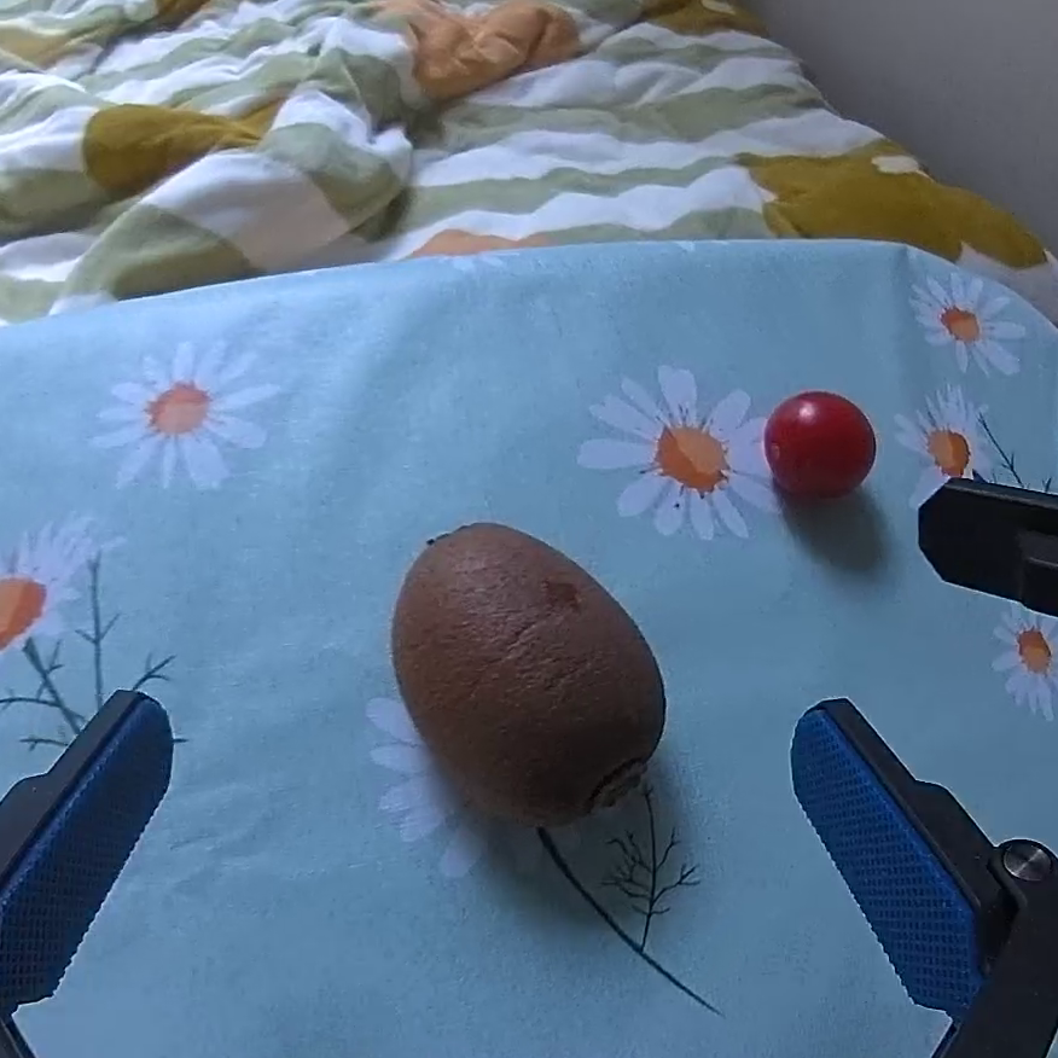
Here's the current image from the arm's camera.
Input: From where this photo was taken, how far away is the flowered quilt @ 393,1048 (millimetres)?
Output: Somewhere near 121 millimetres.
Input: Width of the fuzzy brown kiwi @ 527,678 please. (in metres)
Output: 0.048 metres wide.
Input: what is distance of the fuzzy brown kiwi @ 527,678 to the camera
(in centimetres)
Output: Estimated at 13.4 centimetres.
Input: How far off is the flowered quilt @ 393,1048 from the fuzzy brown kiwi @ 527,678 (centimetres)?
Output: It's about 8.6 centimetres.
